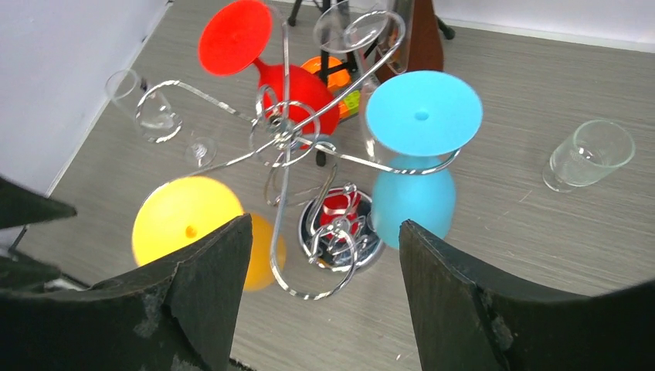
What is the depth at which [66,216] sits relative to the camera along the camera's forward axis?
373 millimetres

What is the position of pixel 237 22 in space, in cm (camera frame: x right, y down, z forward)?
(-8.1, -14.5, 29.2)

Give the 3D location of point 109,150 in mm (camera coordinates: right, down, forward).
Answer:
(-468, -77, 703)

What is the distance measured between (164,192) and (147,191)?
0.487 metres

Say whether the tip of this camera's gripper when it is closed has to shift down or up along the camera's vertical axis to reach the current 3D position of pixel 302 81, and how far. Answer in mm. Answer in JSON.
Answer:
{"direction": "up", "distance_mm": 132}

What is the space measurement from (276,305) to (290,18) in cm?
58.4

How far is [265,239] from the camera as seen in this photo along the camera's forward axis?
1.039ft

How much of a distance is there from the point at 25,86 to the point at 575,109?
1032mm

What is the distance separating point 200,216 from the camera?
0.227 metres

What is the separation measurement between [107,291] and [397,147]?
0.584 feet

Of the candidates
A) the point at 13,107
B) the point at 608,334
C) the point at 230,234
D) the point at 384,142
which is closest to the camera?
the point at 608,334

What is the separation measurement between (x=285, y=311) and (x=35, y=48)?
28.08 inches

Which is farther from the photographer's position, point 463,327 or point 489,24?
point 489,24

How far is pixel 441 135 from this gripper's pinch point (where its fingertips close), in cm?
11.0

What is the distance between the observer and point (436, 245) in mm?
107

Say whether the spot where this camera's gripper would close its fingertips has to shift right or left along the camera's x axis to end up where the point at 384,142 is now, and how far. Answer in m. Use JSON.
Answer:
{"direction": "right", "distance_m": 0.039}

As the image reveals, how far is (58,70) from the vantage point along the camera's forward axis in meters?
0.707

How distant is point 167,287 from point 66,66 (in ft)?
2.904

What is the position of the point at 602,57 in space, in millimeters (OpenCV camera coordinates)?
(485, -229, 588)

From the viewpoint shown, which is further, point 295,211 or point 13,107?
point 13,107

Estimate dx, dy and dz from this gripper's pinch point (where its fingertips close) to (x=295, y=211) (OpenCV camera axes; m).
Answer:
(-0.056, 0.026, 0.434)

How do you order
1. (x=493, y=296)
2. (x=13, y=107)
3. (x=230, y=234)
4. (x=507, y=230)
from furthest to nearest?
1. (x=13, y=107)
2. (x=507, y=230)
3. (x=230, y=234)
4. (x=493, y=296)

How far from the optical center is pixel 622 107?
54.9cm

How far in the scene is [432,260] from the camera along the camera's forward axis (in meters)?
0.100

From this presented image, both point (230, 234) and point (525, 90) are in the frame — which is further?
point (525, 90)

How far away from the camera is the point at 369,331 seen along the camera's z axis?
1.626 feet

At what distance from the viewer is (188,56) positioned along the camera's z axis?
30.00 inches
